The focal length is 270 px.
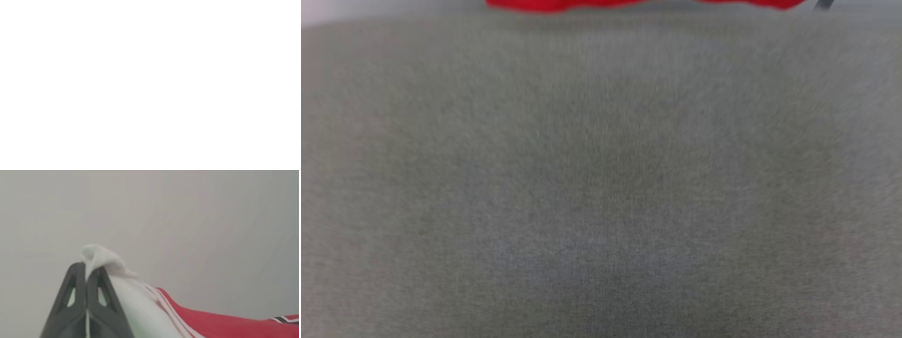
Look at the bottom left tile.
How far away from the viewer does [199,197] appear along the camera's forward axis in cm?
40.2

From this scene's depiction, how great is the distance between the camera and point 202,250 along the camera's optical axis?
44.3cm

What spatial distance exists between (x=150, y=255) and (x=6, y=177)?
22.5 centimetres

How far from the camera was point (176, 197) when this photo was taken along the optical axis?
0.389m

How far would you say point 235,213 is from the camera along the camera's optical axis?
1.435 feet

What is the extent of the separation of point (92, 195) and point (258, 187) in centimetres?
25.0

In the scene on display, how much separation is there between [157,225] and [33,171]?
7.26 inches

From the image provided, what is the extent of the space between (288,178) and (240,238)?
0.111m

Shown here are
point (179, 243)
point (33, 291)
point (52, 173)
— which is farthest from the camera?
point (179, 243)

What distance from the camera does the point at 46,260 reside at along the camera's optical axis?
0.351 metres

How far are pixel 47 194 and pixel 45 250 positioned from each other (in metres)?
0.077

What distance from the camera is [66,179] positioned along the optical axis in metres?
0.320

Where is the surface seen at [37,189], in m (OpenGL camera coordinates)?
(-0.135, 0.080, -0.310)

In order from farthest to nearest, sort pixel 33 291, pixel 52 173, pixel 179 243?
pixel 179 243
pixel 33 291
pixel 52 173

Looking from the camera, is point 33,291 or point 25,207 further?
point 33,291

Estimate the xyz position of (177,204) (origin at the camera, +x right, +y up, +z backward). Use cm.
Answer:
(3.8, 6.9, -39.4)

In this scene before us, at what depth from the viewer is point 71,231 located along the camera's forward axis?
349 mm

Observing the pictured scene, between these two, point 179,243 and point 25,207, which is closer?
point 25,207

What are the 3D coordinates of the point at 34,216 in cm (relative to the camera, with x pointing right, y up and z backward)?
(-14.4, 4.8, -32.1)

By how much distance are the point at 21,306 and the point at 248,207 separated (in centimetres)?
36.7

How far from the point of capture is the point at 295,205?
0.474 metres

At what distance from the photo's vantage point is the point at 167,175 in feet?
1.216
